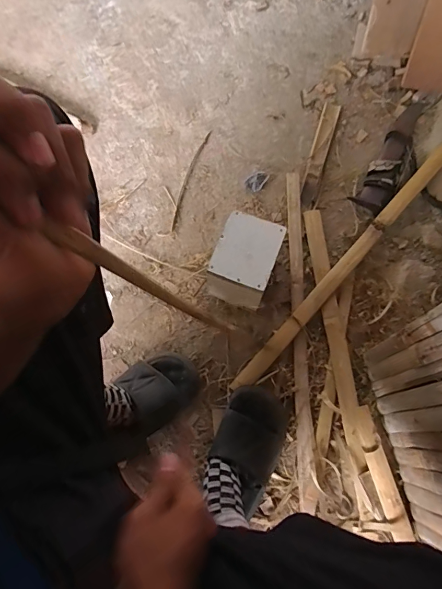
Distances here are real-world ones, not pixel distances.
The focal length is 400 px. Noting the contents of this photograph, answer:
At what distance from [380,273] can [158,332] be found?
45.8 centimetres

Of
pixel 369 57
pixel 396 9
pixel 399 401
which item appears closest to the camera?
pixel 399 401

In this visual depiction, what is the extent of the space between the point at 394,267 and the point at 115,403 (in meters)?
0.58

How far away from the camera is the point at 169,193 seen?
2.882 ft

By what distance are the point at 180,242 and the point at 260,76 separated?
0.47 metres

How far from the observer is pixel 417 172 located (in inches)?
31.47

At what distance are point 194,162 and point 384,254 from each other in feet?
1.50

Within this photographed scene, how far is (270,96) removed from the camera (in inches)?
36.74

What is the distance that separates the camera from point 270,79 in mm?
949

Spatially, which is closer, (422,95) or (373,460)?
(373,460)

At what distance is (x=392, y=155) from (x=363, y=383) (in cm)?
49.8

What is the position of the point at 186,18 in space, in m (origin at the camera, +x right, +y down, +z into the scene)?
(-0.088, -0.710, 1.025)

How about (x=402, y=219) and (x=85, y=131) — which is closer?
(x=402, y=219)

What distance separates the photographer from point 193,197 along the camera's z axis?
0.87 metres

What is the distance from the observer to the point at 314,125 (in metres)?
0.90

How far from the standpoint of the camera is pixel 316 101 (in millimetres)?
916

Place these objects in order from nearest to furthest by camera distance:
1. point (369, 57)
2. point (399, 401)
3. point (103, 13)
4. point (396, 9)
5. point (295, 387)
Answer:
point (399, 401), point (295, 387), point (396, 9), point (369, 57), point (103, 13)

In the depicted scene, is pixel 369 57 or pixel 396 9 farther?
pixel 369 57

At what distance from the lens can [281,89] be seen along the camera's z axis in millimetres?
938

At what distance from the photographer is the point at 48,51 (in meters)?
1.01

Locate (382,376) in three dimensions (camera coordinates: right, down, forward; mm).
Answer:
(267, 135, 643)

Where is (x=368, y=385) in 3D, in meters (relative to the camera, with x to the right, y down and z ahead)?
(0.269, 0.166, 0.711)

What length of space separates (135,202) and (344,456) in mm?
654
